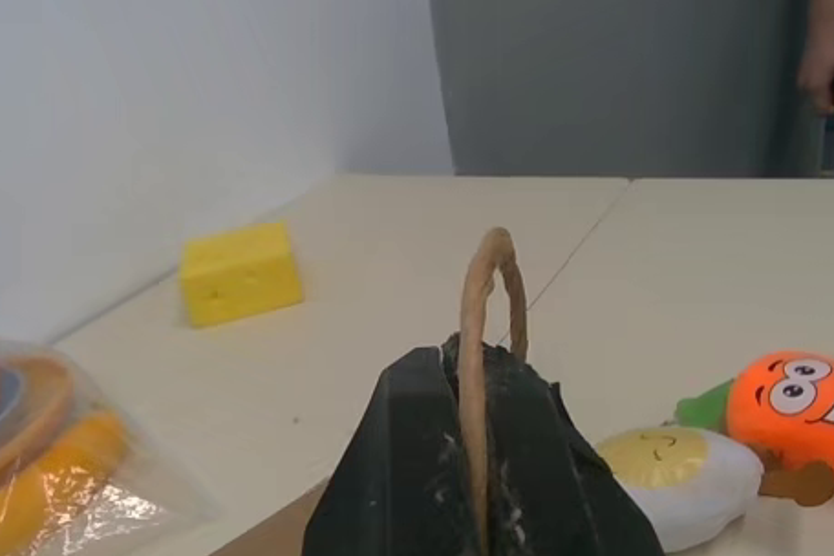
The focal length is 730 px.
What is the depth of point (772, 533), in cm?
31.4
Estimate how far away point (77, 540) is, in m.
0.384
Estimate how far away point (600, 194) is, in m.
0.709
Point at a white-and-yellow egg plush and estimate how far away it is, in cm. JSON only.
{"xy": [692, 480], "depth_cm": 29.5}
